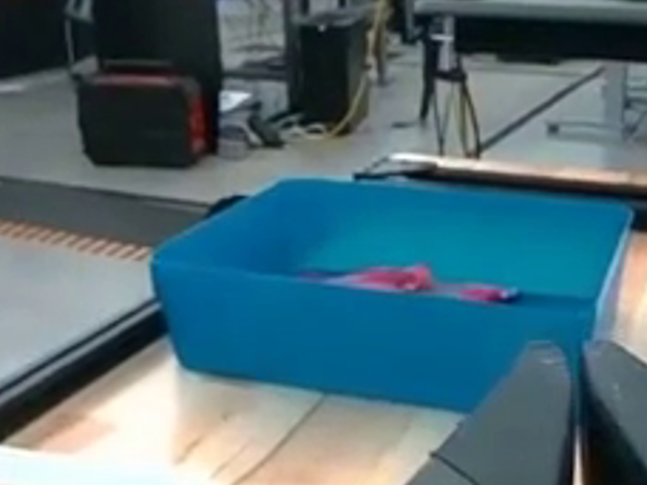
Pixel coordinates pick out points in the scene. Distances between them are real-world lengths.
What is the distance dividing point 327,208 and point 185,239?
5.50 inches

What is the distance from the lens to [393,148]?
14.487ft

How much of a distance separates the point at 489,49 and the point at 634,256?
0.531 metres

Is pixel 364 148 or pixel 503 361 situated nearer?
pixel 503 361

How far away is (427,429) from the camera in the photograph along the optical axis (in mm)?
468

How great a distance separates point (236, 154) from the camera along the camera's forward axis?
447.8 cm

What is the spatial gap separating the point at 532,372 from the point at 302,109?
4606 mm

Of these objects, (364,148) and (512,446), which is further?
(364,148)

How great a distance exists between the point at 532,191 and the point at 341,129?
387.1cm

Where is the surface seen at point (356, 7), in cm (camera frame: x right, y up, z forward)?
(19.3, 129.2, 506.5)

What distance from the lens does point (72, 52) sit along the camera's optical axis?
5.907 meters

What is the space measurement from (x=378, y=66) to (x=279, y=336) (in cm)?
471.5

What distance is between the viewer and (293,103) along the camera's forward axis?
4685 millimetres

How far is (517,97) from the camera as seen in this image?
189.04 inches

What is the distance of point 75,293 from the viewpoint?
9.833 feet

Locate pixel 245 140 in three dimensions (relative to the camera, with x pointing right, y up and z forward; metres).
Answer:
(-0.356, 0.499, 4.605)

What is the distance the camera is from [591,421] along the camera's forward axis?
0.086 metres

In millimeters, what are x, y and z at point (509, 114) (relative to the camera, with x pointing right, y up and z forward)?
(932, 637, 4498)

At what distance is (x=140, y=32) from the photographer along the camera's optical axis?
447.0 cm

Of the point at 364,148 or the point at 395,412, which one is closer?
the point at 395,412

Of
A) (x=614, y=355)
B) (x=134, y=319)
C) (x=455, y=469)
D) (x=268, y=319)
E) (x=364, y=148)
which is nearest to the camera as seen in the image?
(x=455, y=469)

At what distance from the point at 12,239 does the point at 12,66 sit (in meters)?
2.532

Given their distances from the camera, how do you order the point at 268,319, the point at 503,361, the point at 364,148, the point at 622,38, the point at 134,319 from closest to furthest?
the point at 503,361 → the point at 268,319 → the point at 134,319 → the point at 622,38 → the point at 364,148
